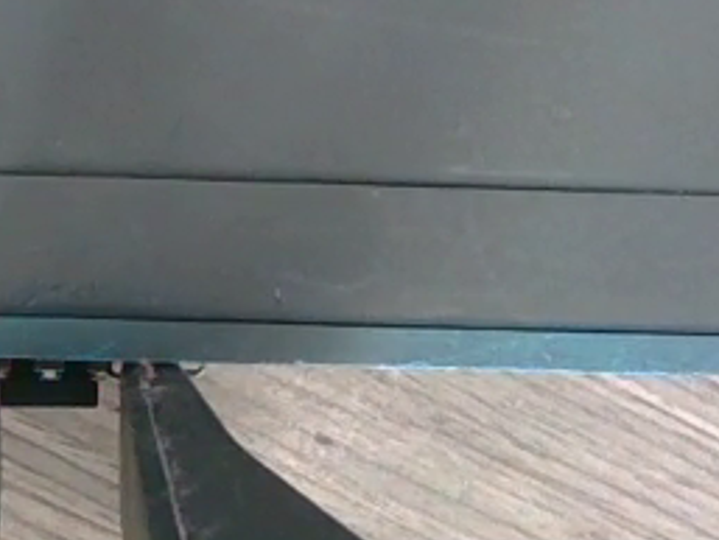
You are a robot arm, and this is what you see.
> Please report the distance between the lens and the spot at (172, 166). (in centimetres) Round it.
13 centimetres
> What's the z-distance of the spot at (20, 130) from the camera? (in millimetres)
122 millimetres
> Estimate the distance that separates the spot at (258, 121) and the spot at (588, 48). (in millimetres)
36 millimetres
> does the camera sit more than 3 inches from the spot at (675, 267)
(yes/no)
yes
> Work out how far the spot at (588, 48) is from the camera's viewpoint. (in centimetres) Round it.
13 centimetres
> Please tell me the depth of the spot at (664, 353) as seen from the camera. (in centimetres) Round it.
14 centimetres
